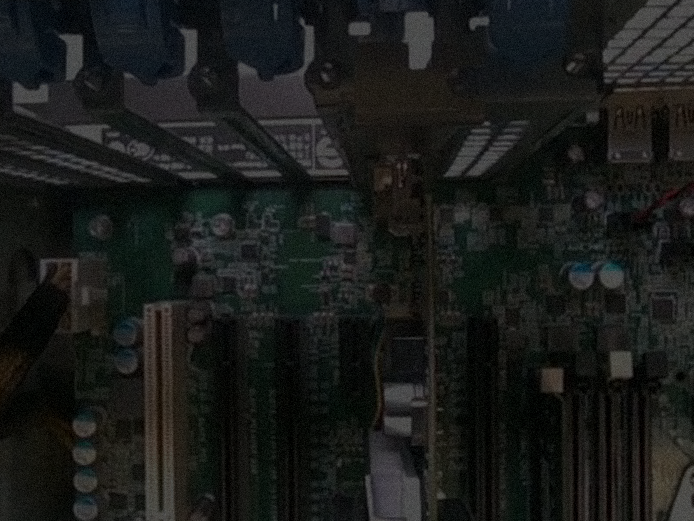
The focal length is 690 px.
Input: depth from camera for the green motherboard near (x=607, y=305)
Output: About 21.9 cm
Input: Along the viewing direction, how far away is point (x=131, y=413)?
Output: About 22.6 cm
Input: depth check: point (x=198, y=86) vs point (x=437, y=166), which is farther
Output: Point (x=437, y=166)
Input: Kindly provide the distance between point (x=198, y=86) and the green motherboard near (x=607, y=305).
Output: About 15.4 cm
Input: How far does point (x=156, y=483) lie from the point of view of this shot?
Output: About 21.6 cm
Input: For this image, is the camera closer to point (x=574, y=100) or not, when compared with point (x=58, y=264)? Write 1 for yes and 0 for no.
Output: 1
